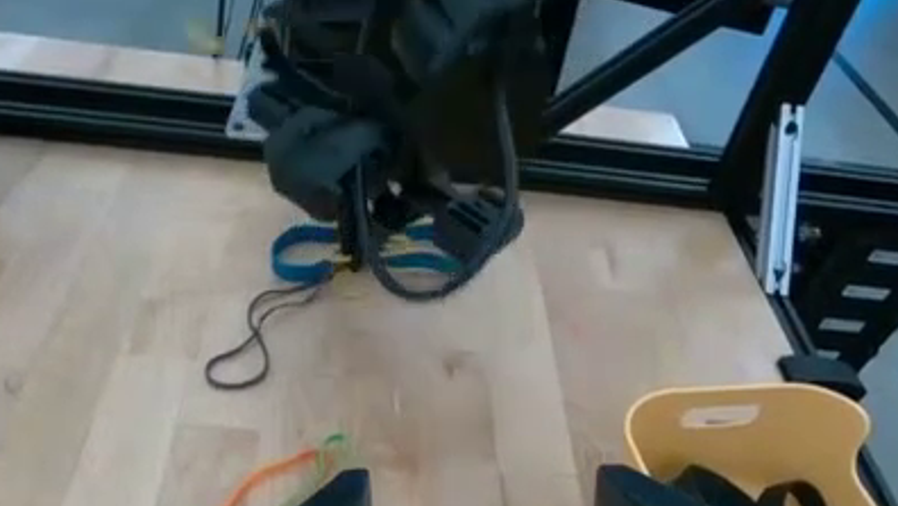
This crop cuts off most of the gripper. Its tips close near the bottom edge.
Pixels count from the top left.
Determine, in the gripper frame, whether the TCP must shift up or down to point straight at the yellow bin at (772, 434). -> down
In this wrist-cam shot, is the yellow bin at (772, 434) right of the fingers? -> yes
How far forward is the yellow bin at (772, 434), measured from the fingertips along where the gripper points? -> 0.271 m
